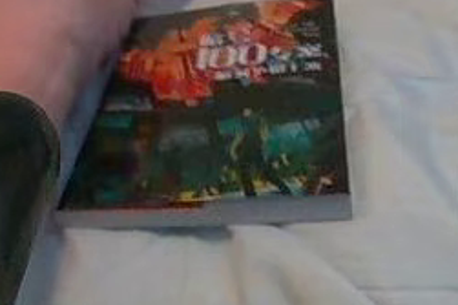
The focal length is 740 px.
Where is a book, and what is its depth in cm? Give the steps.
Pixel: (218, 128)
Edge pixels: (92, 124), (342, 106)
Size in the image = sqrt((342 - 92)**2 + (124 - 106)**2) = 251 px
Real size ~ 13.9 cm
Distance from the camera = focal length * real size / size in the image = 740 * 13.9 / 251 = 41.0 cm
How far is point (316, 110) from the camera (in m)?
0.402
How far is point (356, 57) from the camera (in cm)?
45.8
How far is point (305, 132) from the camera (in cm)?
38.6
